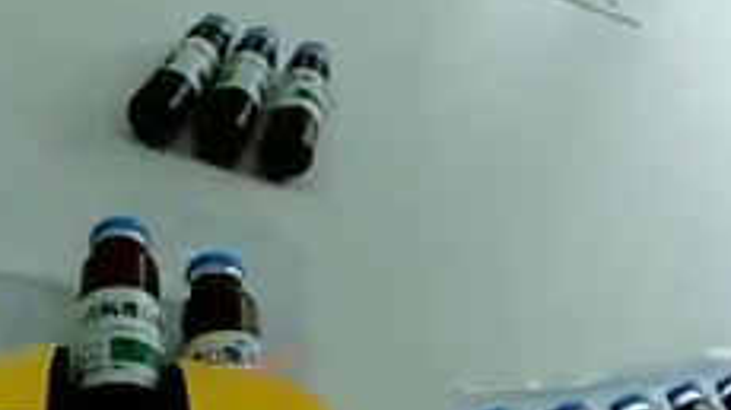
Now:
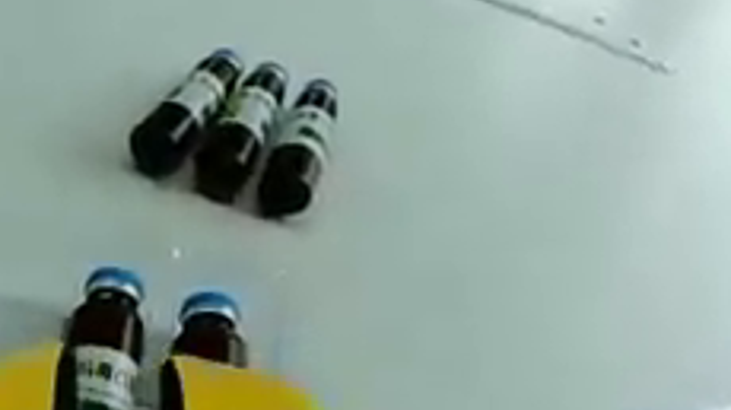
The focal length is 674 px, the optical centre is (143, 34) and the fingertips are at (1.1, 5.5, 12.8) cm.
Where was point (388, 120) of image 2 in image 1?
[380, 80]
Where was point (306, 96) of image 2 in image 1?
[298, 59]
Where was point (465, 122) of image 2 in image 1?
[454, 80]
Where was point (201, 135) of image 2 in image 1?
[199, 100]
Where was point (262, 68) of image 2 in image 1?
[252, 32]
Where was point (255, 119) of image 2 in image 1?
[251, 82]
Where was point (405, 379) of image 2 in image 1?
[421, 329]
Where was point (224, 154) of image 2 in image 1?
[222, 118]
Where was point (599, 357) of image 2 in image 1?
[601, 304]
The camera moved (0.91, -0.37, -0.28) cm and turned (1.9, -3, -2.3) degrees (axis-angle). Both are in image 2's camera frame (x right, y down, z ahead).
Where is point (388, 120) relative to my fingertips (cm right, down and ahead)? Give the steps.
Match in image 1: (380, 80)
Lens distortion: too large to triangulate
Estimated depth ≈ 27.4 cm
Right of the camera ≈ 10.5 cm
Down from the camera ≈ 3.7 cm
Offset = (right, down, depth) - fingertips = (10.5, 3.7, 27.4) - (1.1, 5.5, 12.8) = (9.4, -1.8, 14.6) cm
If I closed now, would that point be between the fingertips? no
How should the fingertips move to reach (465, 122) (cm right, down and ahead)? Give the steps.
Match in image 1: (454, 80)
Lens distortion: too large to triangulate
Estimated depth ≈ 28.2 cm
Right of the camera ≈ 14.7 cm
Down from the camera ≈ 4.0 cm
Offset = (right, down, depth) - fingertips = (14.7, 4.0, 28.2) - (1.1, 5.5, 12.8) = (13.6, -1.5, 15.4) cm
If I closed now, would that point be between the fingertips? no
